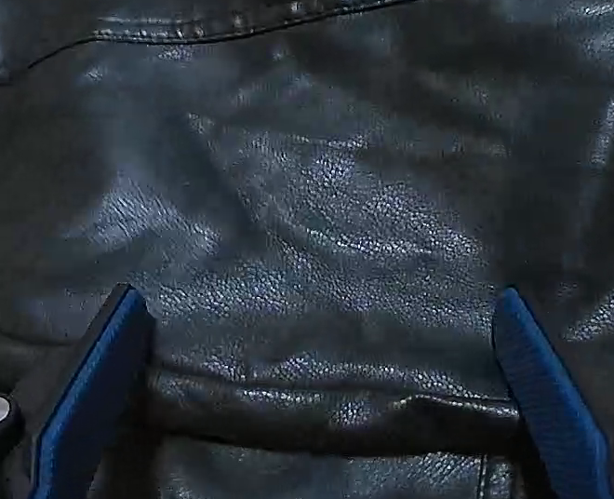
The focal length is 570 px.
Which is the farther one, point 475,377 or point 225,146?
point 225,146

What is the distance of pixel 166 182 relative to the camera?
151 mm

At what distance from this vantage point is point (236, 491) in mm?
115

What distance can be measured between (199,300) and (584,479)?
0.09 m

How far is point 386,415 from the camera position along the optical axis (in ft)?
0.37

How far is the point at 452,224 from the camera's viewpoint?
13.1 cm

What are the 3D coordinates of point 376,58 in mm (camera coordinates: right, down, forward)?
(19, -52, 148)

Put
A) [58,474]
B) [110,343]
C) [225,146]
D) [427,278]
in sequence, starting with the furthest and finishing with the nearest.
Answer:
[225,146], [427,278], [110,343], [58,474]

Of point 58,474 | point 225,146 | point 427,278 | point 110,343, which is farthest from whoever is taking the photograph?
point 225,146

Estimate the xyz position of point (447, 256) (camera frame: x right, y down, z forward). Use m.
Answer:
(0.032, 0.002, 0.129)

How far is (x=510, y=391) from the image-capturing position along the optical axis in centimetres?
10.9

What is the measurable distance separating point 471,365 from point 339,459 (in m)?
0.03

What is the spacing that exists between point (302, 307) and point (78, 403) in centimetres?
6.0

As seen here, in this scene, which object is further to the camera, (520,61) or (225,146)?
(225,146)

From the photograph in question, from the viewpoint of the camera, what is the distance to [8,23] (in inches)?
6.73

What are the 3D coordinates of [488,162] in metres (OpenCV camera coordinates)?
(0.045, -0.021, 0.134)

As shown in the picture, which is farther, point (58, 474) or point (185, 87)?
point (185, 87)

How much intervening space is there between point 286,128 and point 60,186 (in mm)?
68

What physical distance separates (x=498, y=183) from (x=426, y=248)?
0.078ft

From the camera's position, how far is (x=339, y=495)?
112 mm

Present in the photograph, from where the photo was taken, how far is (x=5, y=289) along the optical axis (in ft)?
0.47

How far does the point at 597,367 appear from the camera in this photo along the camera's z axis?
8.6cm

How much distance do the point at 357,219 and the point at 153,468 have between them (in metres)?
0.08
